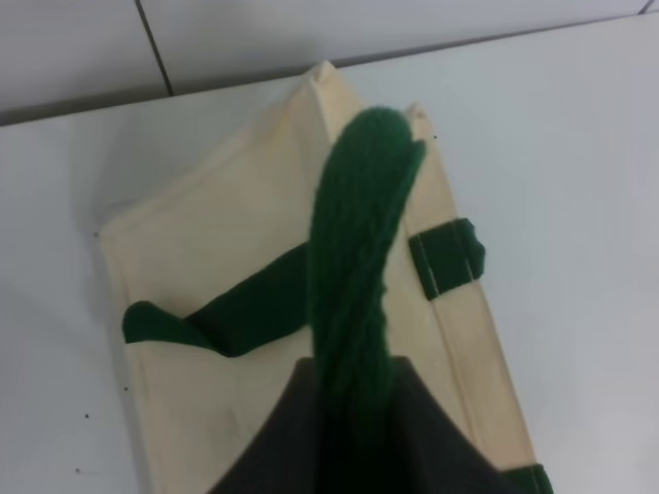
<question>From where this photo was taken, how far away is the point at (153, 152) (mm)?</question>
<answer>484</answer>
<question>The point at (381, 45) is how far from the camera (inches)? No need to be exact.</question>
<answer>21</answer>
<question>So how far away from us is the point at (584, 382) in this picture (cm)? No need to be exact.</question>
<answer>47</answer>
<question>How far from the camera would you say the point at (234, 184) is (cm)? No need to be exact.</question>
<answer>48</answer>
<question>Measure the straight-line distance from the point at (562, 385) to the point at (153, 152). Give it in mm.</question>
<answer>356</answer>
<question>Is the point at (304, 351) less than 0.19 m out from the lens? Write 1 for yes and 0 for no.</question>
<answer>0</answer>
